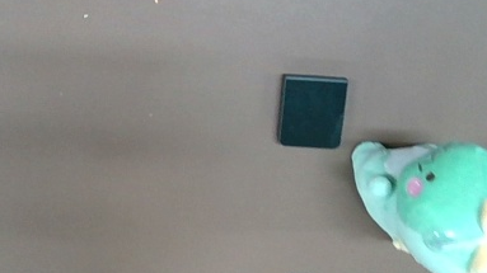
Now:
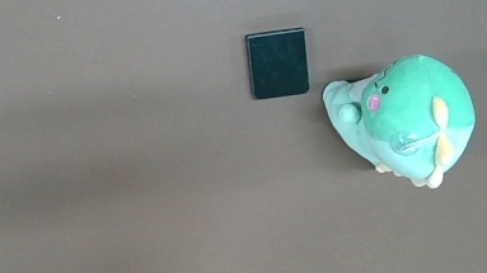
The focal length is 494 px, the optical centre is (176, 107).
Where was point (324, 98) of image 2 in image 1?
[354, 158]
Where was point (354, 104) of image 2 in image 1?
[388, 178]
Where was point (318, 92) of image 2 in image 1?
[348, 149]
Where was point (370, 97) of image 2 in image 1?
[411, 179]
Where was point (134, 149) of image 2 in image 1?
[139, 170]
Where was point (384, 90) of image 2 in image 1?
[429, 177]
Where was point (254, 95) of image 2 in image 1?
[279, 140]
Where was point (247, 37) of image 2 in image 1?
[284, 77]
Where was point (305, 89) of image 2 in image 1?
[335, 144]
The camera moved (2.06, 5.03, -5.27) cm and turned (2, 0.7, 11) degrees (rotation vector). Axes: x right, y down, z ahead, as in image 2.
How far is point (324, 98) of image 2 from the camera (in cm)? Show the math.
Same point in image 1: (354, 158)
Lens distortion: small
With the camera's turn undone = (354, 158) rotated by (-2, -0.7, -11) degrees = (356, 141)
Shift in y = 141 - 98 = 43 px
Pixels from centre = 141 - 107 = 34 px
Depth = (focal length * move down - pixels from centre * move ahead) / shift = (494 * 5.03 - 34 * (-5.27)) / 43 = (2484.82 - (-179.18)) / 43 = 2664 / 43 = 62.0 cm
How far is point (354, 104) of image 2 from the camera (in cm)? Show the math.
Same point in image 1: (388, 178)
Lens distortion: small
With the camera's turn undone = (388, 178) rotated by (-2, -0.7, -11) degrees = (393, 154)
Shift in y = 154 - 104 = 50 px
Pixels from centre = 154 - 107 = 47 px
Depth = (focal length * move down - pixels from centre * move ahead) / shift = (494 * 5.03 - 47 * (-5.27)) / 50 = (2484.82 - (-247.69)) / 50 = 2732.51 / 50 = 54.7 cm
